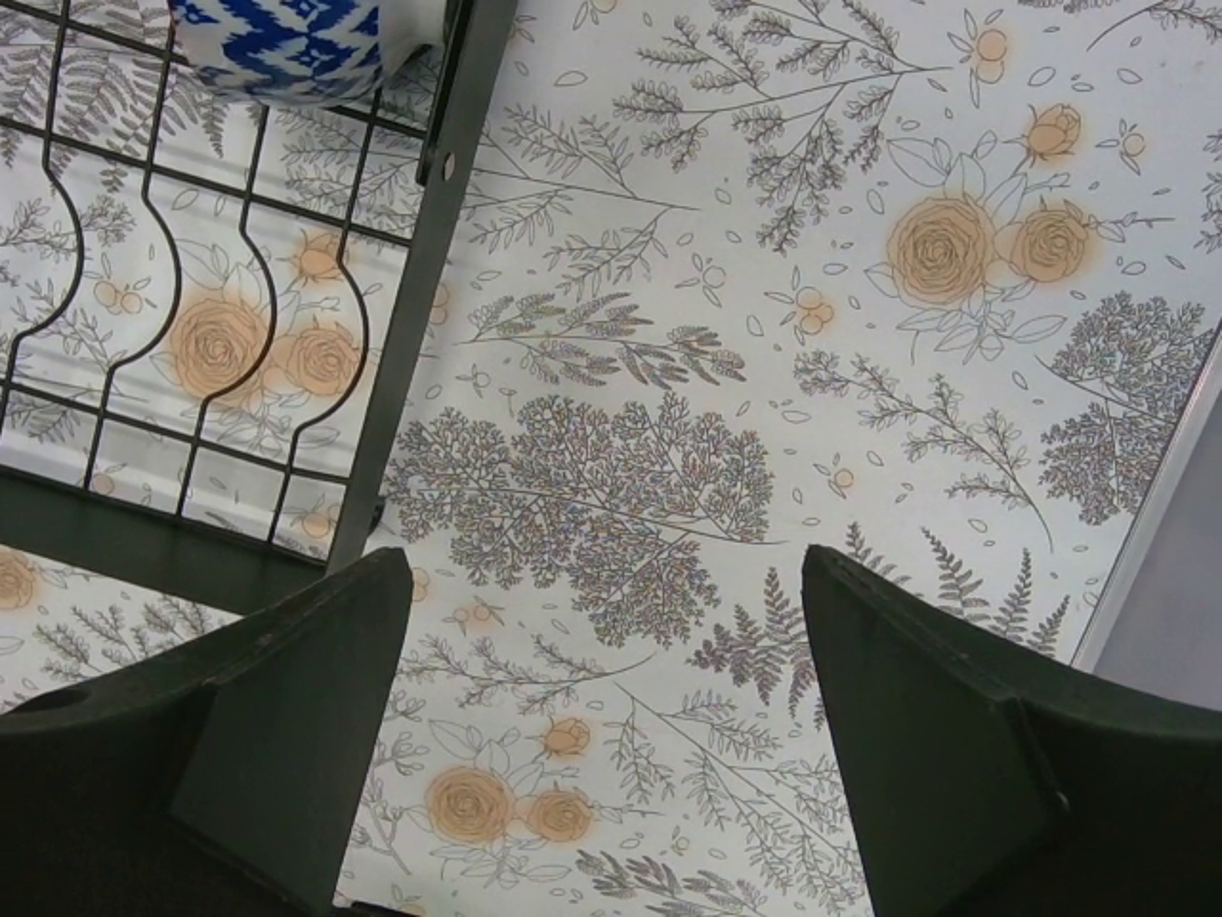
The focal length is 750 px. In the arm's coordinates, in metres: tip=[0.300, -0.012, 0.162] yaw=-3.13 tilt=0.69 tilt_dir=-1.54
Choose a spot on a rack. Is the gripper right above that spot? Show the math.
Rack: at (180, 554)
Spot straight below the gripper: (615, 446)
Gap right in the image ≈ -0.154 m
Gap up in the image ≈ -0.033 m
Image right, in the arm's axes = (cos(yaw), sin(yaw)) = (cos(-3.13), sin(-3.13)) = (-1.000, -0.012)
Image up, in the arm's axes = (-sin(yaw), cos(yaw)) = (0.012, -1.000)
Move = gap right × image right + gap up × image up = -0.154 × (-1.000, -0.012) + (-0.033) × (0.012, -1.000) = (0.154, 0.035) m
Goal = tip + move = (0.300, -0.012) + (0.154, 0.035) = (0.454, 0.023) m
Length of the move = √(0.154² + 0.035²) = 0.158 m
Lined up (within 0.02 m)? 0.158 ≥ 0.02, so no
